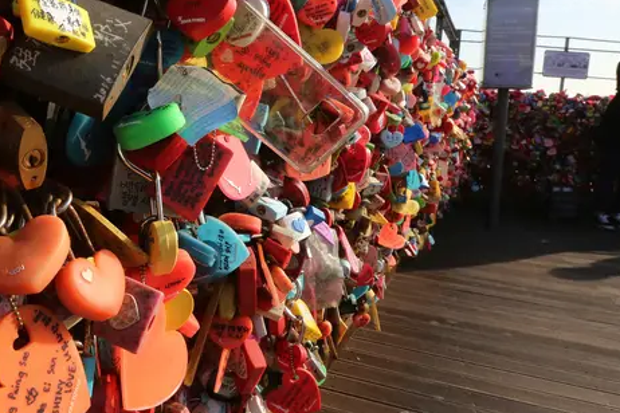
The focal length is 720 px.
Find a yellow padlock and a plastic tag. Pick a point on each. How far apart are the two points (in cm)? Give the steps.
Yellow padlock: pixel (53, 12), depth ~ 34.3 cm
Plastic tag: pixel (196, 99), depth ~ 42.5 cm
Difference across the image ~ 7.6 cm
Depth difference = 42.5 - 34.3 = 8.2 cm
Distance = sqrt(difference across the image**2 + depth difference**2) = sqrt(7.6**2 + 8.2**2) = 11.2 cm
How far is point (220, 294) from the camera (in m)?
0.61
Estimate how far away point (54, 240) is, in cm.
34.1
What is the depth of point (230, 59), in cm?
52.2
